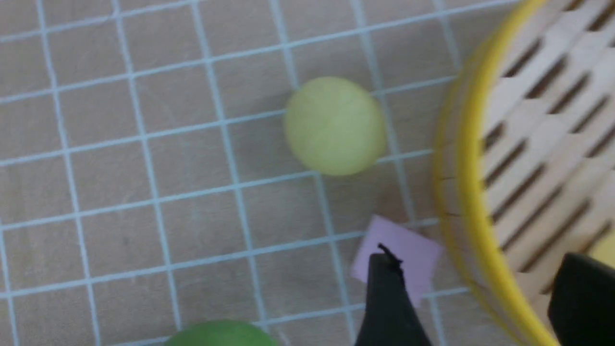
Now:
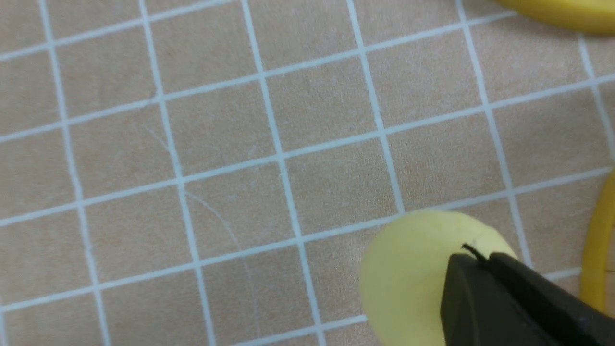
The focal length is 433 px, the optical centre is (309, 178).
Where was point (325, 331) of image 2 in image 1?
[237, 190]
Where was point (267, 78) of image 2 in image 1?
[197, 2]
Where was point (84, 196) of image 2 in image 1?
[58, 84]
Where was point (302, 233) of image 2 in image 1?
[225, 117]
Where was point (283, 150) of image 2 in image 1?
[210, 55]
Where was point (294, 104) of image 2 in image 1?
[220, 20]
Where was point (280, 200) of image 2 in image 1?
[207, 94]
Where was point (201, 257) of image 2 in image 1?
[146, 135]
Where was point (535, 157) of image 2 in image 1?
[396, 67]
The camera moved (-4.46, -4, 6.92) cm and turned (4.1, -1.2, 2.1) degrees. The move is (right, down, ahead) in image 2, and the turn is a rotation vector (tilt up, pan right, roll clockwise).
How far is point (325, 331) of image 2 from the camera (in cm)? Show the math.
In image 1: (237, 190)
Lens distortion: small
Without the rotation = (237, 190) rotated by (-4.1, 1.2, -2.1) degrees = (247, 224)
Disparity in y = 224 - 331 = -107 px
Pixels from centre = 224 - 178 = 46 px
Depth = (focal length · move down - pixels from centre · move ahead) / disparity = (433 · (-4) - 46 · 6.92) / (-107) = (-1732 - 318.32) / (-107) = -2050.32 / (-107) = 19.2 cm
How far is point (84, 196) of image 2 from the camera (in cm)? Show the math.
In image 1: (58, 84)
Lens distortion: small
Without the rotation = (58, 84) rotated by (-4.1, 1.2, -2.1) degrees = (70, 126)
Disparity in y = 126 - 196 = -70 px
Pixels from centre = 126 - 178 = -52 px
Depth = (focal length · move down - pixels from centre · move ahead) / disparity = (433 · (-4) - (-52) · 6.92) / (-70) = (-1732 - (-359.84)) / (-70) = -1372.16 / (-70) = 19.6 cm
